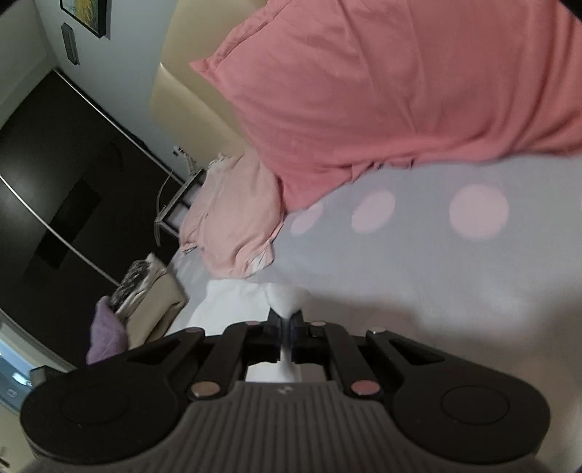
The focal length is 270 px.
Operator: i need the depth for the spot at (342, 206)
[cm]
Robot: 39.1
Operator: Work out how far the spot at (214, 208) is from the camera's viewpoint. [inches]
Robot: 23.3
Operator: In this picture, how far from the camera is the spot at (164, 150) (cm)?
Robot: 148.0
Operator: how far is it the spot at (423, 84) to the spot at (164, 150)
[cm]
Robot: 162.0
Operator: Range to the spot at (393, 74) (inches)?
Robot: 8.7
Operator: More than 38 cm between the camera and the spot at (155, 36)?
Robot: yes
